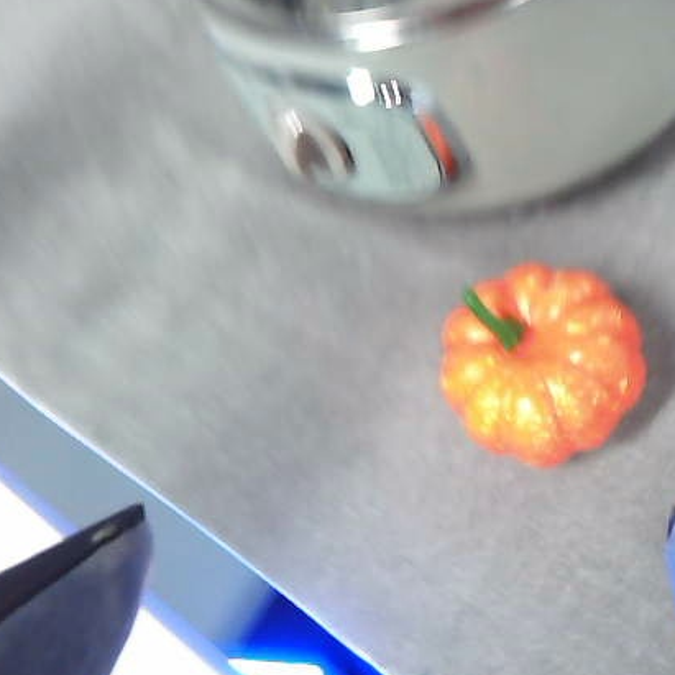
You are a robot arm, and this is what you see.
- Suppose a robot must pull the pumpkin, not push it, so it ends up further off-centre in the image. Which side of the pumpkin should the gripper hold, right or left?
= right
- Would moving the gripper left in the camera's view bring it closer to the pumpkin?
= no
- To reach the pot at (x=498, y=81) from the image centre, should the gripper move towards or away from the image's left edge?
= away from
